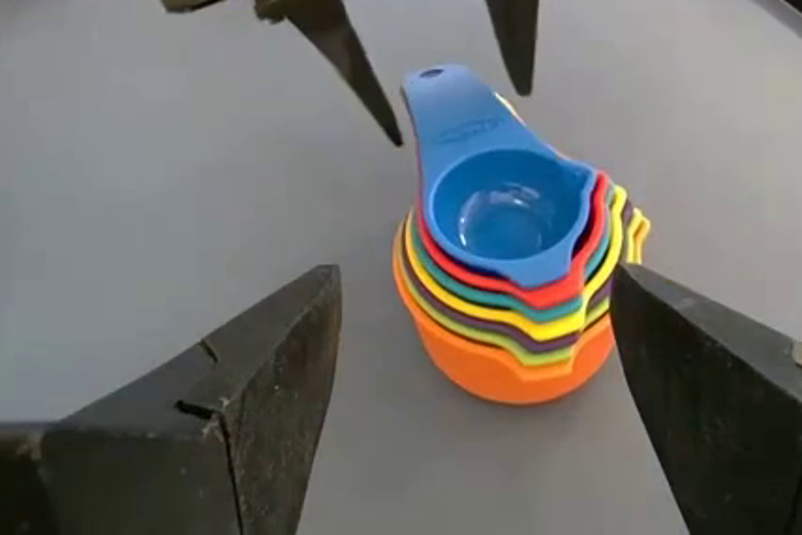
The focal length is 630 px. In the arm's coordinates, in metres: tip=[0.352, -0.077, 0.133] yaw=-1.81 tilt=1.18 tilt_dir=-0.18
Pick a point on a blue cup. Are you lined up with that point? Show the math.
Blue cup: at (504, 216)
Spot straight below the gripper: below the picture
Gap right in the picture ≈ 0.004 m
Gap up in the picture ≈ 0.073 m
Picture right, in the arm's axes = (cos(yaw), sin(yaw)) = (cos(-1.81), sin(-1.81)) = (-0.237, -0.972)
Picture up, in the arm's axes = (-sin(yaw), cos(yaw)) = (0.972, -0.237)
Move = gap right · picture right + gap up · picture up = 0.004 · (-0.237, -0.972) + 0.073 · (0.972, -0.237) = (0.070, -0.021) m
New position = tip + move = (0.352, -0.077) + (0.070, -0.021) = (0.422, -0.098) m
Distance to move = √(0.070² + (-0.021)²) = 0.073 m
Lined up (within 0.02 m)? 0.073 ≥ 0.02, so no
